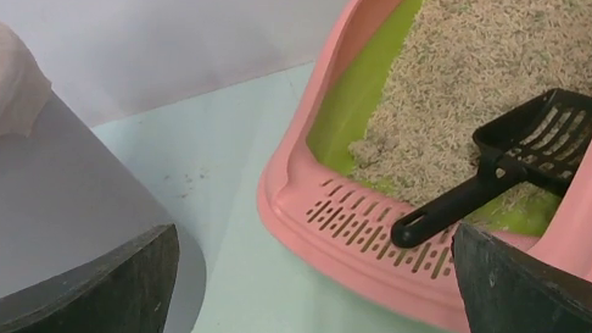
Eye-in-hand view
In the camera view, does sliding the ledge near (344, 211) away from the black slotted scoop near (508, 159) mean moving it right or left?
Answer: left
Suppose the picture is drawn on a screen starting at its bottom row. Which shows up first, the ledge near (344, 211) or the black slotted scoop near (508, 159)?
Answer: the ledge
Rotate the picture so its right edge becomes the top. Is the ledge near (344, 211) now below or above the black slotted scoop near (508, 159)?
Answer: below
